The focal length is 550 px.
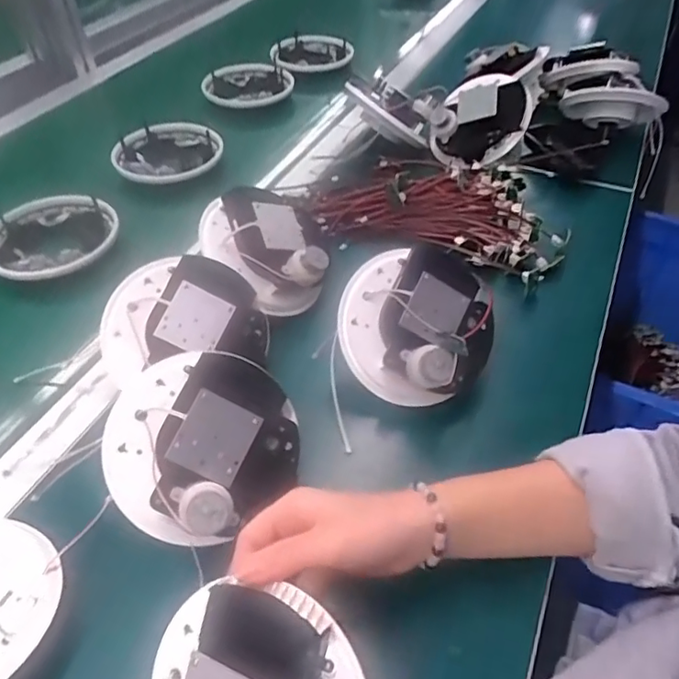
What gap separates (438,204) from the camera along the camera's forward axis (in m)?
0.579

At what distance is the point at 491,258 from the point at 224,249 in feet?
0.853

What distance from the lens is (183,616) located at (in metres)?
0.298

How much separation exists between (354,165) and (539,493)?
0.464 meters

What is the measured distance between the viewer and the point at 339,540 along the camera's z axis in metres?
0.288

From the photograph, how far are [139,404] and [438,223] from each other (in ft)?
1.159

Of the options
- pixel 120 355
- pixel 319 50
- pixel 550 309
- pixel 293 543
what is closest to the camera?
pixel 293 543

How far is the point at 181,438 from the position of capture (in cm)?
34.2

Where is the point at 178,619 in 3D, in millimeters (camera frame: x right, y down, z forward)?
(-88, 152, 301)

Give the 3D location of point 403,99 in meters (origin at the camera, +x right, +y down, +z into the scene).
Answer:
(0.076, -0.288, 0.663)

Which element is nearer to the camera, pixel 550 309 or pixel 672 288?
pixel 550 309

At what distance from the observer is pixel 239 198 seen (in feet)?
1.646

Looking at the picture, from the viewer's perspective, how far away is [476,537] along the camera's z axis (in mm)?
337

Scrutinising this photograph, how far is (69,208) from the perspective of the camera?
60.6 centimetres

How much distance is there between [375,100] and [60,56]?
0.557m

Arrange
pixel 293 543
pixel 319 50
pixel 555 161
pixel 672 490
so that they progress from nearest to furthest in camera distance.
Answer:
1. pixel 293 543
2. pixel 672 490
3. pixel 555 161
4. pixel 319 50

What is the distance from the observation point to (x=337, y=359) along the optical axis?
43.9 cm

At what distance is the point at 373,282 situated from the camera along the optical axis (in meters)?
0.439

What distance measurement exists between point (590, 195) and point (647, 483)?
42.9cm

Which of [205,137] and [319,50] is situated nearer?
[205,137]

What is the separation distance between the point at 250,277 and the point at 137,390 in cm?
15.6

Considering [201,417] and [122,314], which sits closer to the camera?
[201,417]

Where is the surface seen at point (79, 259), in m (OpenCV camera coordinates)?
(-0.263, -0.081, 0.559)
